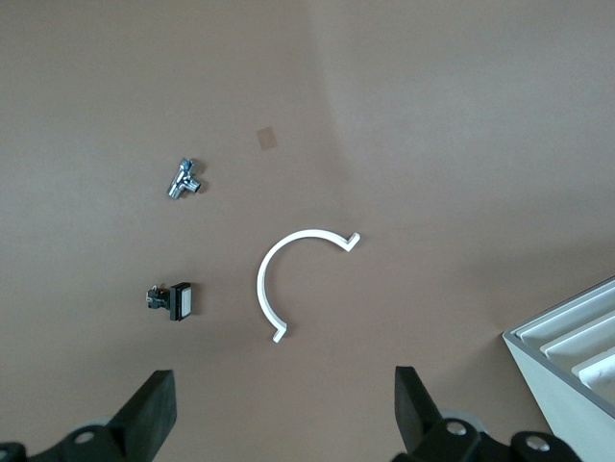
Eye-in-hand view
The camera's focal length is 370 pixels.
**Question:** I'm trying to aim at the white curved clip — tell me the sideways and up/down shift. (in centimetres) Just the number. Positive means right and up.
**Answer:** (6.2, 1.6)

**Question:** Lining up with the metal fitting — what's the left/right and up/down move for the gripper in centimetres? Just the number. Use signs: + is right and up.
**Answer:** (-17.2, 10.5)

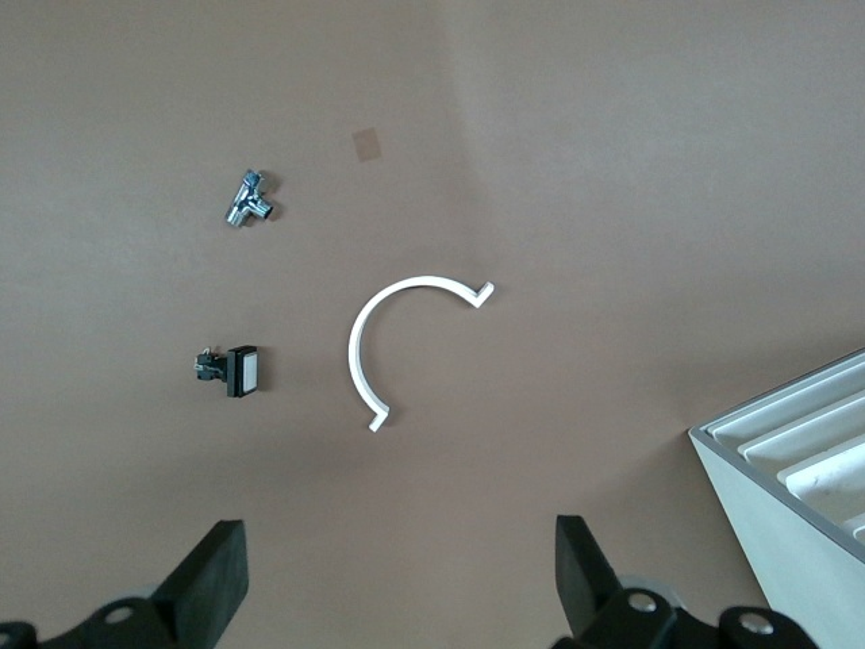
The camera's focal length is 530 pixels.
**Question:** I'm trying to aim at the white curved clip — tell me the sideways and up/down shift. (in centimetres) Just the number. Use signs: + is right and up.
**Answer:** (5.0, 6.2)

